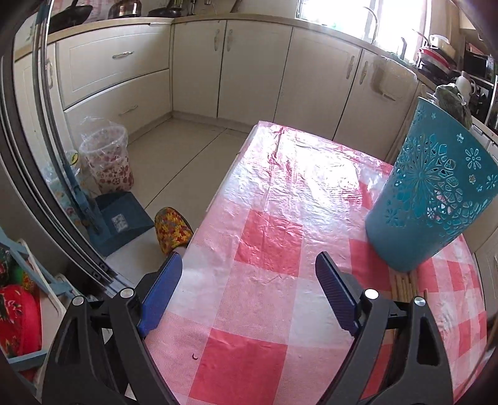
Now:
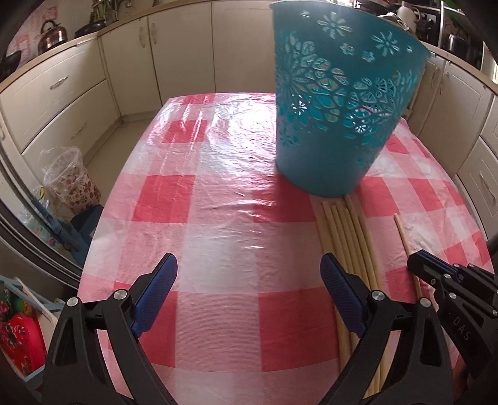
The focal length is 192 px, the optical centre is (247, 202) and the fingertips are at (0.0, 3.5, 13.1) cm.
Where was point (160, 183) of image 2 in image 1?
[267, 223]
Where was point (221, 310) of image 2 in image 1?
[323, 362]
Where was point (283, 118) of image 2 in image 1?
[398, 202]
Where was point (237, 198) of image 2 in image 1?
[340, 261]
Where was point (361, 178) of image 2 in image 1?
[424, 260]
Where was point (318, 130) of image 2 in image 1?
[425, 225]
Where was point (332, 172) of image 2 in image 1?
[415, 255]
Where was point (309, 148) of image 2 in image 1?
[409, 234]
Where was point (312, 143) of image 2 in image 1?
[414, 231]
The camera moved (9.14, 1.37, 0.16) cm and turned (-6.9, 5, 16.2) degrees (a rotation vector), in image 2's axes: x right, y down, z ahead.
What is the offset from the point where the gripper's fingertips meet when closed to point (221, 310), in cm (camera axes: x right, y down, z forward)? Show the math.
Same point in image 1: (323, 362)
Lens distortion: too large to triangulate
Depth by eye ≈ 11.1 cm
Right of the camera ≈ -1.7 cm
Down from the camera ≈ 7.1 cm
Offset = (right, down, depth) - fingertips = (-1.7, 7.1, 11.1) - (0.0, 3.5, 13.1) = (-1.7, 3.6, -2.0) cm
Between the fingers? no
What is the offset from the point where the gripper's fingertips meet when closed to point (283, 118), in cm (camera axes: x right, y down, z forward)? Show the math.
Same point in image 1: (398, 202)
Lens distortion: too large to triangulate
Depth by eye ≈ 14.5 cm
Right of the camera ≈ 2.9 cm
Down from the camera ≈ -6.8 cm
Offset = (right, down, depth) - fingertips = (2.9, -6.8, 14.5) - (0.0, 3.5, 13.1) = (2.9, -10.3, 1.4) cm
Between the fingers? no
